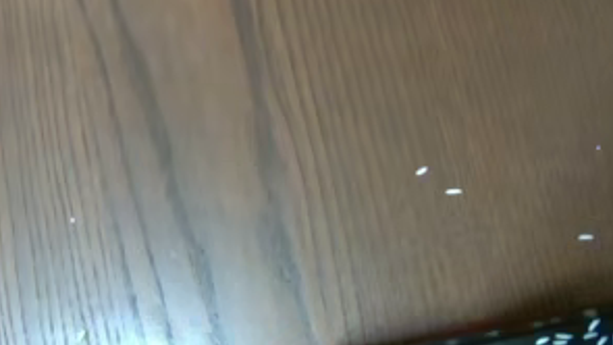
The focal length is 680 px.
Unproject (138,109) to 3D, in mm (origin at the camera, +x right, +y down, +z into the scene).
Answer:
(-88, -33, 359)

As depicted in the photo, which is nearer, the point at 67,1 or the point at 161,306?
the point at 161,306

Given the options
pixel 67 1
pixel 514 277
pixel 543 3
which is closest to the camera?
pixel 514 277

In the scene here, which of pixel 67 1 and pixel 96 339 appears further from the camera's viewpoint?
pixel 67 1

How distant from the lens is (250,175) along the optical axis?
345mm

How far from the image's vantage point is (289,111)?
34.9 centimetres

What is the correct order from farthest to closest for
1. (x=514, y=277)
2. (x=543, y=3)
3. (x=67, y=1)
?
(x=67, y=1) → (x=543, y=3) → (x=514, y=277)

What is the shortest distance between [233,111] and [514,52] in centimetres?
14.8

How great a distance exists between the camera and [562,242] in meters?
0.322

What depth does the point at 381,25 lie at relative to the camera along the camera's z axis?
0.354 m

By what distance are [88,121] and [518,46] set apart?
22.8 centimetres

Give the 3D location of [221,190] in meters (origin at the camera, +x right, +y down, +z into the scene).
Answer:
(-0.043, 0.009, 0.346)

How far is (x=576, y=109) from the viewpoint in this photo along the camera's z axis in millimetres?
334

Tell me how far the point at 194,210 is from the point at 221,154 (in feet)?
0.103

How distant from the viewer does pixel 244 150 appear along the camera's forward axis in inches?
13.71

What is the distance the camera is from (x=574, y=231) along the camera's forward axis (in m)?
0.322

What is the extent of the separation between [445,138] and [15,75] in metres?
0.232

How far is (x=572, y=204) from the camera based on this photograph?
1.067 ft

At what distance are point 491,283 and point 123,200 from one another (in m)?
0.188

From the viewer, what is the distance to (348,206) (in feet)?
1.105

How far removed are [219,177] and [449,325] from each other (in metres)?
0.135

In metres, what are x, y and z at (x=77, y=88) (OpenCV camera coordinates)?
(-0.121, -0.045, 0.365)
